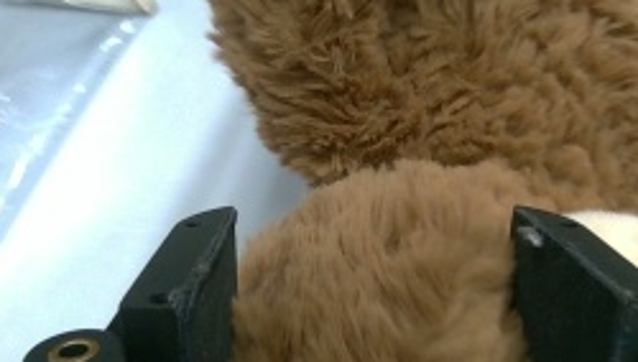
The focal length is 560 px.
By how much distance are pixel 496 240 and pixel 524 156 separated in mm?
56

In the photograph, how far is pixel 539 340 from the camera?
88mm

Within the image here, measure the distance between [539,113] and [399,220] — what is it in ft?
0.229

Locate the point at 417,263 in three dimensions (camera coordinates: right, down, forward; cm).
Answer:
(1.8, 1.5, 9.8)

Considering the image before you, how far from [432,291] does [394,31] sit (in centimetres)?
9.1

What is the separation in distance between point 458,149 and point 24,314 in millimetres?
180

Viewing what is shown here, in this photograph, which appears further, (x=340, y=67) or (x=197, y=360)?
(x=340, y=67)

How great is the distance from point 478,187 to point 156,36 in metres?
0.241

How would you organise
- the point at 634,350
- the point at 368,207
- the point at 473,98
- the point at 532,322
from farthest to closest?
1. the point at 473,98
2. the point at 368,207
3. the point at 532,322
4. the point at 634,350

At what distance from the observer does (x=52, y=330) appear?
0.214m

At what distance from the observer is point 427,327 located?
0.092 meters

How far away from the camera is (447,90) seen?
6.34 inches

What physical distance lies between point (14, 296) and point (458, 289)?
0.199 meters

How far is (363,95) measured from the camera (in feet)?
0.535

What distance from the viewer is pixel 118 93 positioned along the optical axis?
289 millimetres

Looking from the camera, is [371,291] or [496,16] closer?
[371,291]

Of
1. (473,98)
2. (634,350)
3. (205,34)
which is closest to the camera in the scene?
(634,350)

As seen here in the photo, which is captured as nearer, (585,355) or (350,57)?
(585,355)

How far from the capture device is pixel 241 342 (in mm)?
95

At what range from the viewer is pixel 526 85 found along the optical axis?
159 millimetres

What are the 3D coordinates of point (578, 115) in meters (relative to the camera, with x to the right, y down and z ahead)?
(0.072, -0.018, 0.155)

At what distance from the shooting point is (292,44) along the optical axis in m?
0.161

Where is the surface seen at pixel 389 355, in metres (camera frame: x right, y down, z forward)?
(0.012, 0.029, 0.090)
